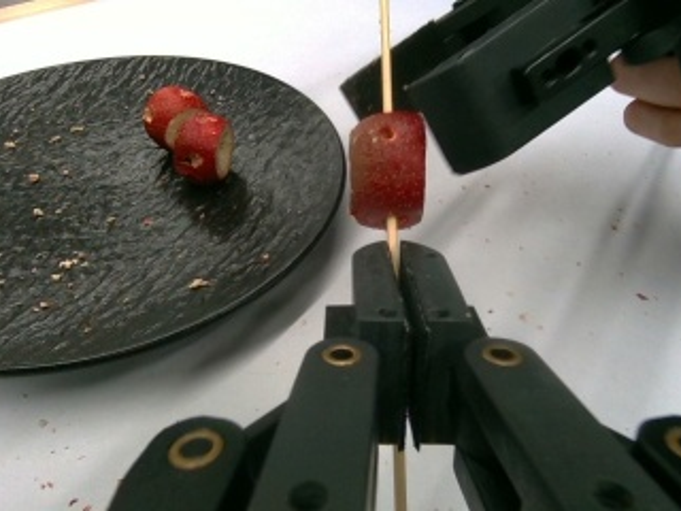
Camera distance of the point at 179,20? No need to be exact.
Somewhere near 37 centimeters.
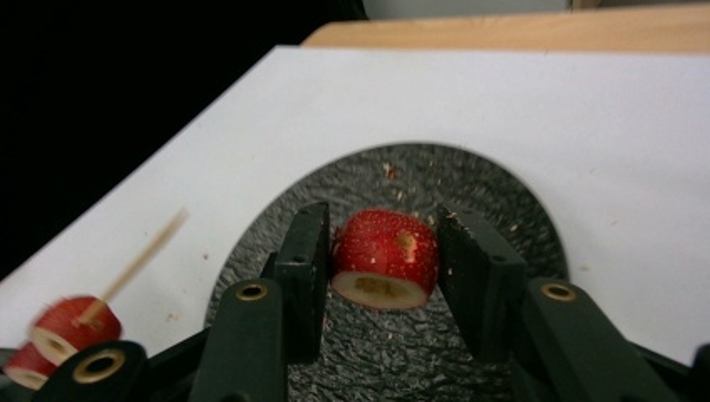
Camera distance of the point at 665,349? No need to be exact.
Somewhere near 15 centimeters.
